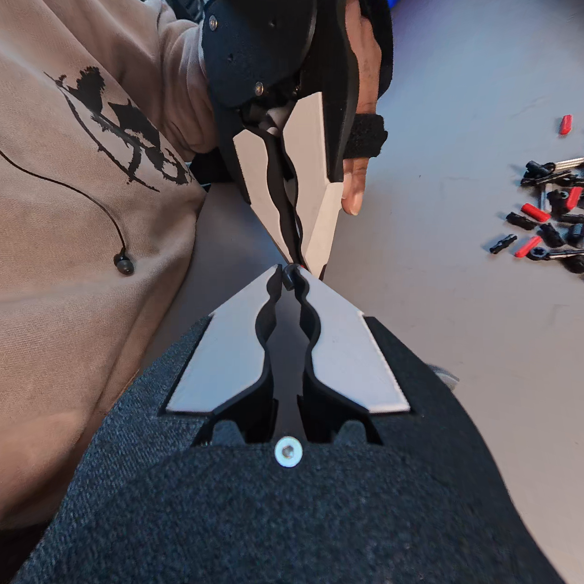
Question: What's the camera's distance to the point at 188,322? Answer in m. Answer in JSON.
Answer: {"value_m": 0.234}

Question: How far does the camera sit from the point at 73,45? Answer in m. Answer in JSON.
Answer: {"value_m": 0.221}

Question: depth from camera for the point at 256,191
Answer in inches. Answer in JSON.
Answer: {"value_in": 6.2}

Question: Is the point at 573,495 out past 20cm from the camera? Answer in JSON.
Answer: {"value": false}

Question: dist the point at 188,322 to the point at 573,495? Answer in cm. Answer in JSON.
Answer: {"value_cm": 25.9}

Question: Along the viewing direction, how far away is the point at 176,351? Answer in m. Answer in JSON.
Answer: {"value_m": 0.080}

